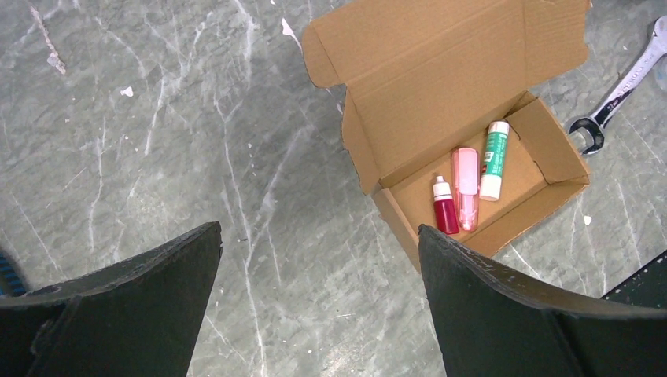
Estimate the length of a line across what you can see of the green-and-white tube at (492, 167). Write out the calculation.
Physical size ~ 8.4 cm
Opposite edges: (488, 200), (499, 121)
Apparent size = sqrt((499 - 488)**2 + (200 - 121)**2) = 80 px
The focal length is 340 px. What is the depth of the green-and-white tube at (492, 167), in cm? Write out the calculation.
Depth = focal length * physical size / apparent size = 340 * 8.4 / 80 = 35.7 cm
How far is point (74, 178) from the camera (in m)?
0.326
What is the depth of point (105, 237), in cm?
32.1
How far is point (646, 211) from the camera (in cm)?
37.1
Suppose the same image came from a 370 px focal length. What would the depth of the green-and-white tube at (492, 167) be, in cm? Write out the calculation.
Depth = focal length * physical size / apparent size = 370 * 8.4 / 80 = 38.9 cm
